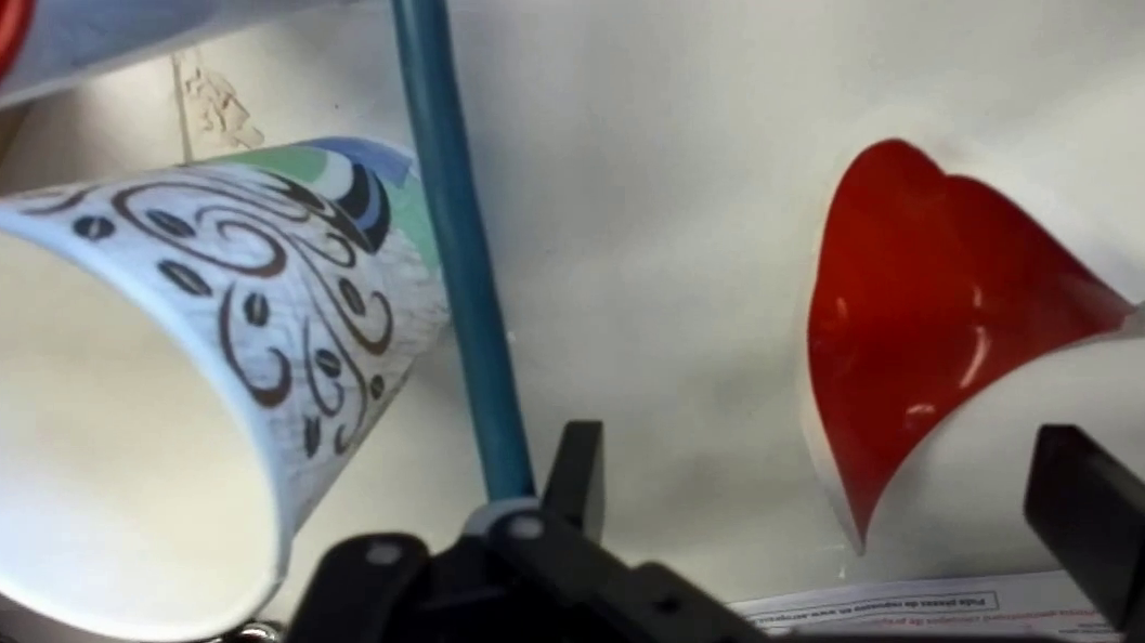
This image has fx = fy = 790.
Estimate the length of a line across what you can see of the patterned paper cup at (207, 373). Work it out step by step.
Actual span ≈ 9.2 cm
Opposite edges: (207, 161), (207, 637)
Span in the image = 637 - 161 = 476 px
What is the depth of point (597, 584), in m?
0.097
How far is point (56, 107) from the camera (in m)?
0.235
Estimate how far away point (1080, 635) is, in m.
0.250
